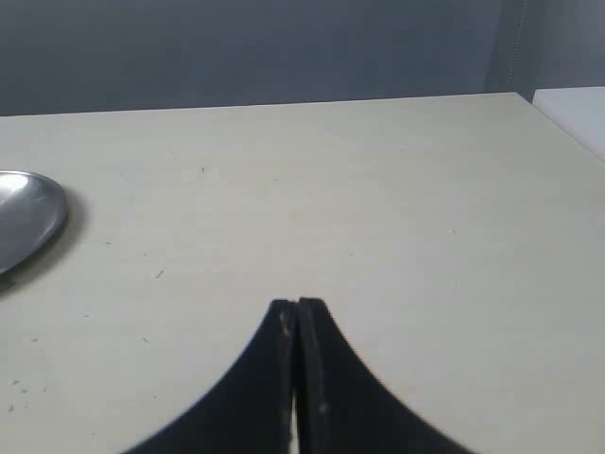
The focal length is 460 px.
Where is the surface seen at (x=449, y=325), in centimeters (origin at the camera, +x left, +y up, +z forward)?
(-10.5, -8.4, 33.2)

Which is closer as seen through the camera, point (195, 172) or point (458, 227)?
point (458, 227)

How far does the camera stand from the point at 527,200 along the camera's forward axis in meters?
0.453

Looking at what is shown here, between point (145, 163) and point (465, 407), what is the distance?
1.355 feet

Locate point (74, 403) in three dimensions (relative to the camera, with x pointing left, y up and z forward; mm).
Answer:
(140, -121, 290)

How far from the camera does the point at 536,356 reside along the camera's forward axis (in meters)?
0.310

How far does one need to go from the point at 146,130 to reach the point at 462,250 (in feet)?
1.367

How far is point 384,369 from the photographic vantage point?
304 millimetres

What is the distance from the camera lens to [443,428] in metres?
0.271

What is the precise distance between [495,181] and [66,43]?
2.369ft

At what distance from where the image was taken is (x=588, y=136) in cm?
54.5

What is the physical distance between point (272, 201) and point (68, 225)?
7.59 inches

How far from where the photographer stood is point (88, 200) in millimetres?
474

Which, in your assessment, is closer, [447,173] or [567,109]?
[447,173]

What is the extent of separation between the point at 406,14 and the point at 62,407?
2.600ft

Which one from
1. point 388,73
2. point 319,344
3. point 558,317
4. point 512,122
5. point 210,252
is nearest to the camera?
point 319,344

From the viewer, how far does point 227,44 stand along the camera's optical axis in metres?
0.826

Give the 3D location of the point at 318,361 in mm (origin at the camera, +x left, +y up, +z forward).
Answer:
(-3, -28, 86)

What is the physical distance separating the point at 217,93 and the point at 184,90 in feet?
0.197

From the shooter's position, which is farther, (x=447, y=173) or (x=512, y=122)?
(x=512, y=122)

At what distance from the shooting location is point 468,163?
20.25 inches

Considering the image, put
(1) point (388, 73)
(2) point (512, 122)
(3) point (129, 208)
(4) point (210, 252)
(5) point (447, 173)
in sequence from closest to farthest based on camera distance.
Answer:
1. (4) point (210, 252)
2. (3) point (129, 208)
3. (5) point (447, 173)
4. (2) point (512, 122)
5. (1) point (388, 73)

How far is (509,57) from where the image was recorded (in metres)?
0.913
